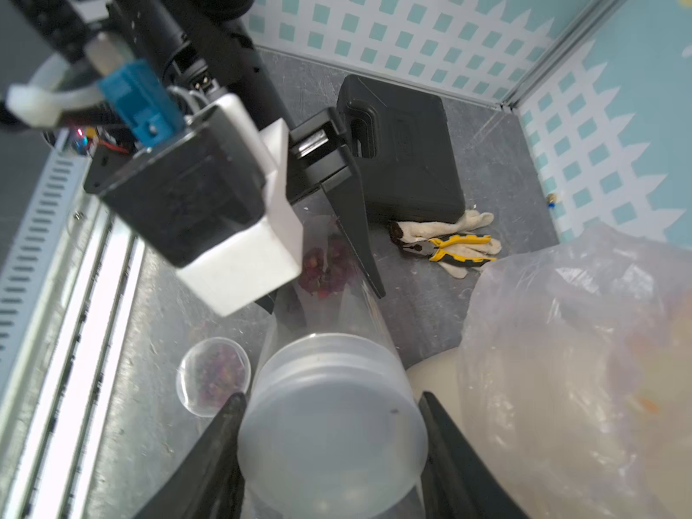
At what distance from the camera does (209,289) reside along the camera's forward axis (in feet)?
0.265

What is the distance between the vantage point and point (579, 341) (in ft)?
0.517

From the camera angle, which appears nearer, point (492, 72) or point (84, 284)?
point (84, 284)

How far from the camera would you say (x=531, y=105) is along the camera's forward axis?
2.352 ft

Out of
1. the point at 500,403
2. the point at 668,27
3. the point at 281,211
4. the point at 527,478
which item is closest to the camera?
the point at 281,211

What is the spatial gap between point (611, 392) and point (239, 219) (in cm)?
18.4

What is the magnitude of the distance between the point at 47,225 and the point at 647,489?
0.530 metres

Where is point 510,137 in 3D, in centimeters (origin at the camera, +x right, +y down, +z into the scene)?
(37.0, -25.8, 66.5)

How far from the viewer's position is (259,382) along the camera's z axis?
8.2cm

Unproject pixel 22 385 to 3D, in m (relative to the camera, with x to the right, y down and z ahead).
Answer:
(-0.317, 0.115, 0.273)

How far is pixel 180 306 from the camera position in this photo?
1.114 ft

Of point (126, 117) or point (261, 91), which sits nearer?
point (126, 117)

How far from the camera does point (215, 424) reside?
0.266 feet

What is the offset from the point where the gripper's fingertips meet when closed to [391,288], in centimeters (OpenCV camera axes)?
(7.0, -0.9, 34.2)

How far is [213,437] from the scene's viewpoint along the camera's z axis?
0.076 metres

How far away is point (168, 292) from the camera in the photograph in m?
0.340

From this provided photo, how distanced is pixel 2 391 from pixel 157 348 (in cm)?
13.1

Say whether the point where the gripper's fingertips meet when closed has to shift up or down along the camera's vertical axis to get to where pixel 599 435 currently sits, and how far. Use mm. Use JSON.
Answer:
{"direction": "down", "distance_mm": 27}

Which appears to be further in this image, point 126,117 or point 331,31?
point 331,31

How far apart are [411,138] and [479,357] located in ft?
1.166

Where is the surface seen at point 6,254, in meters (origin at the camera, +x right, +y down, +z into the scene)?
(-0.371, -0.005, 0.300)

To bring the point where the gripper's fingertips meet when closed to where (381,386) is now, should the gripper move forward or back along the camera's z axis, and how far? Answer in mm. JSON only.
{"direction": "back", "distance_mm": 21}

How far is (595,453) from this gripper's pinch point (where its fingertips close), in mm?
130

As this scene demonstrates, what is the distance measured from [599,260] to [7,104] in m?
0.263

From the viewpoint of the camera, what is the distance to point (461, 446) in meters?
0.078

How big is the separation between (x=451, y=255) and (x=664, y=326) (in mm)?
304

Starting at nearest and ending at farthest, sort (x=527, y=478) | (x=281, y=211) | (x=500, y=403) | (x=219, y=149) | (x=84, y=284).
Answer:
1. (x=219, y=149)
2. (x=281, y=211)
3. (x=527, y=478)
4. (x=500, y=403)
5. (x=84, y=284)
